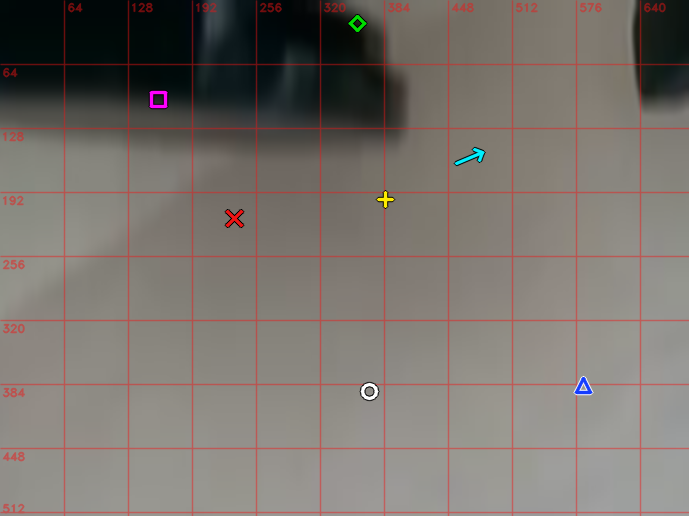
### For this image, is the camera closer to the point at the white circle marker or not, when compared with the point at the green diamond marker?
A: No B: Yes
A: No

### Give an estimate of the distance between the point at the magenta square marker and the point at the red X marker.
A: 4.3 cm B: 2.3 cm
A: 4.3 cm

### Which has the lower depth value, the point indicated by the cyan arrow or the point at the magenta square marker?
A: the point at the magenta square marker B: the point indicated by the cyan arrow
A: the point at the magenta square marker

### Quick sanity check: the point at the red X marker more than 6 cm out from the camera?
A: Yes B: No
A: Yes

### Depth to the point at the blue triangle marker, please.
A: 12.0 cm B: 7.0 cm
A: 12.0 cm

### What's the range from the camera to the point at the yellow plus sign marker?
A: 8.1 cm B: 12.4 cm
B: 12.4 cm

